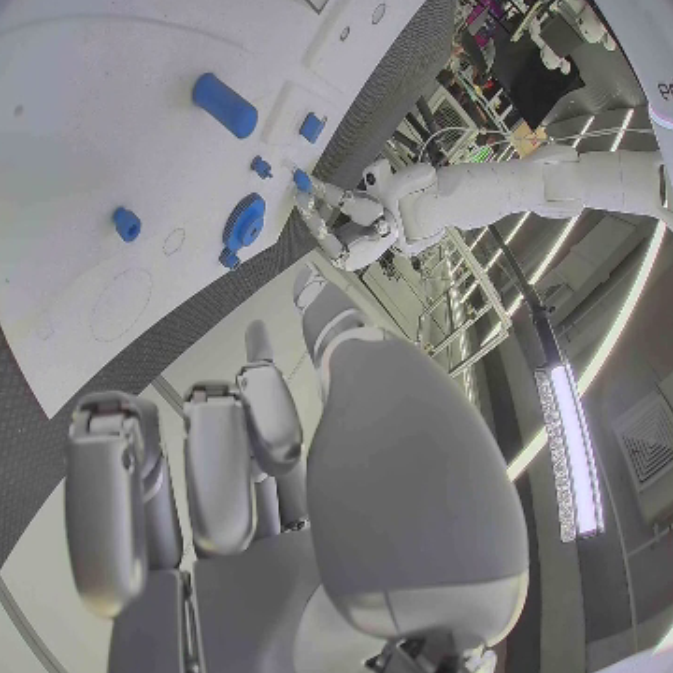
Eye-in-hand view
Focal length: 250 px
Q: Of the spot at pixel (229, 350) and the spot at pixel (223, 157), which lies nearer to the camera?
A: The spot at pixel (223, 157).
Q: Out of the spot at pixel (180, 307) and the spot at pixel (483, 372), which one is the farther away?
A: The spot at pixel (483, 372).
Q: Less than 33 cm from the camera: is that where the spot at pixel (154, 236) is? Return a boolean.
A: True
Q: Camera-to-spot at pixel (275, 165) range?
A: 26.6 cm.
